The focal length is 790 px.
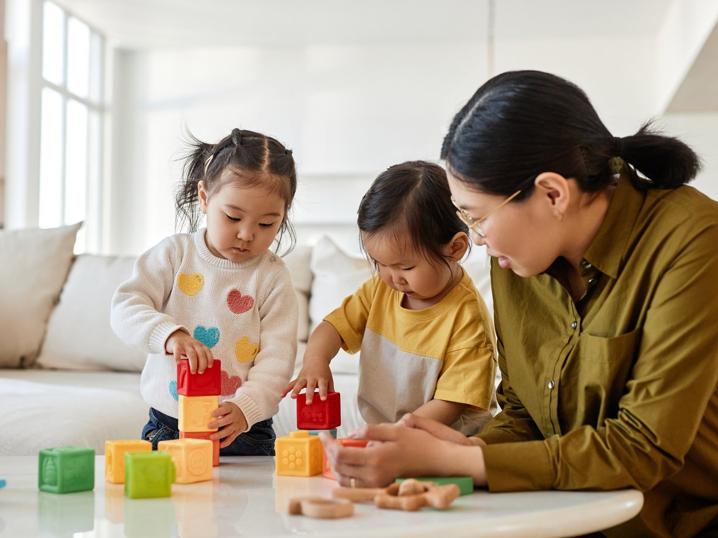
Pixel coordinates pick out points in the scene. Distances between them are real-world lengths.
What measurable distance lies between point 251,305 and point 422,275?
1.10 ft

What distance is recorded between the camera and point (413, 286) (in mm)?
1437

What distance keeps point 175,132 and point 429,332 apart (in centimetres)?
608

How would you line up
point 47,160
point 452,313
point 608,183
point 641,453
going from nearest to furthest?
point 641,453 < point 608,183 < point 452,313 < point 47,160

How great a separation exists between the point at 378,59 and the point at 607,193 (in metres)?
5.99

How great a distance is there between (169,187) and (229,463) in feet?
20.3

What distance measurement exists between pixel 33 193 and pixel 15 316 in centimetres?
293

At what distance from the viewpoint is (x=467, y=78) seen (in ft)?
22.3

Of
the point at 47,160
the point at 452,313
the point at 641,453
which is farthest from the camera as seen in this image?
the point at 47,160

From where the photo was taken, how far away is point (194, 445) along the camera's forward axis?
1.06 metres

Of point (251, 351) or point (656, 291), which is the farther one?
point (251, 351)

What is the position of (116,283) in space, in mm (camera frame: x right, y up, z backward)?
(-896, -54, -2927)

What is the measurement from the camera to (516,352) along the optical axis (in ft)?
4.17

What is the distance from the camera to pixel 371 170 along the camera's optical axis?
22.4 feet

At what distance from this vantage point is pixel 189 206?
1.70 m

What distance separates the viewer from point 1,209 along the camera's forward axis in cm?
550

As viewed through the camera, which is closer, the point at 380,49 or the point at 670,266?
the point at 670,266

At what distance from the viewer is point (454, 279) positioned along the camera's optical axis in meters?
1.53

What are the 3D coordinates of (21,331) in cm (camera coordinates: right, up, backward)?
(-124, -23, -292)

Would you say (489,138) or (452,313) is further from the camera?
(452,313)

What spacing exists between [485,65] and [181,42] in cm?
270

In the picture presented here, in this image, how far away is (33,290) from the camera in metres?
2.96

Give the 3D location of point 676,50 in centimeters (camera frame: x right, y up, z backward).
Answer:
(226, 155, -556)
